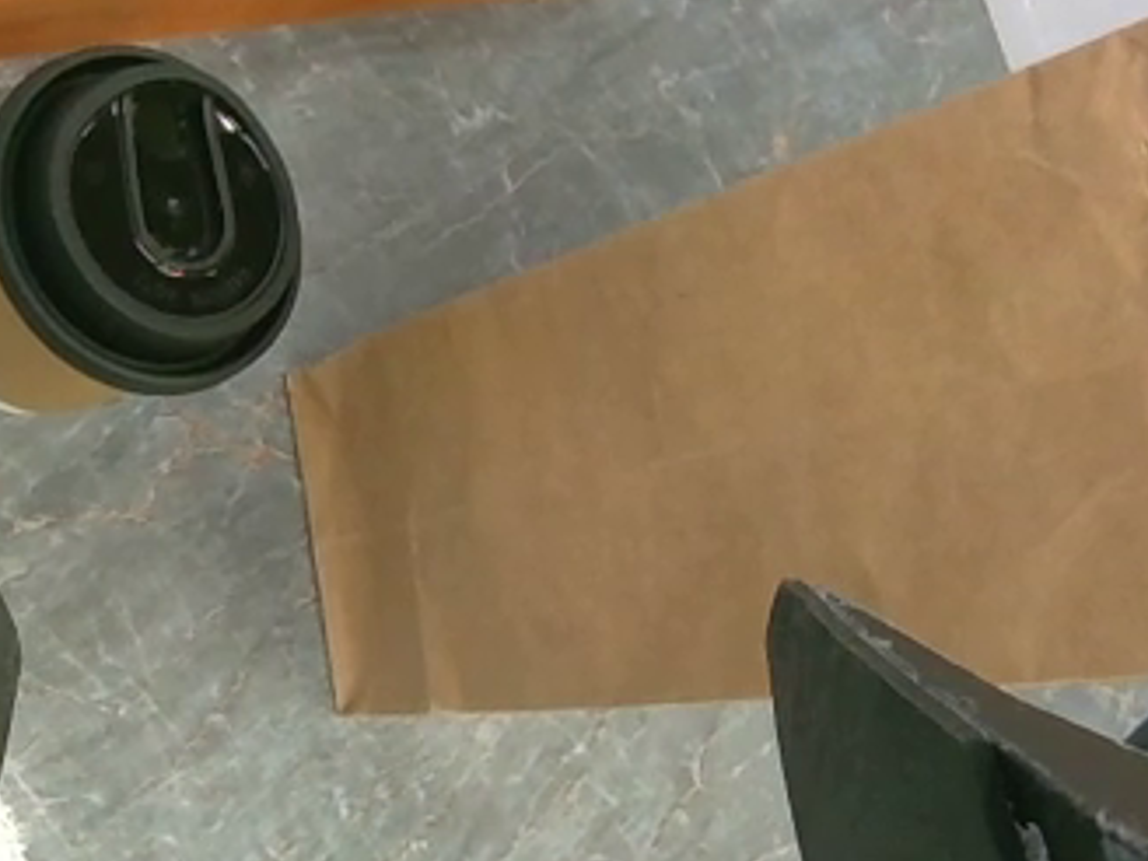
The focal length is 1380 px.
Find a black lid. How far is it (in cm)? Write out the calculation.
Pixel: (138, 197)
Edge pixels: (140, 50), (140, 390)
Apparent size = 390 - 50 = 340 px
True size: about 8.3 cm
Distance from the camera = focal length * true size / apparent size = 1380 * 8.3 / 340 = 33.7 cm
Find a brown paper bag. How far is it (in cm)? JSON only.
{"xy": [999, 372], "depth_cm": 27.1}
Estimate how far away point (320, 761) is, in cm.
45.3
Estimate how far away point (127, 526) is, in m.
0.430
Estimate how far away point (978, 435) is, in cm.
27.5
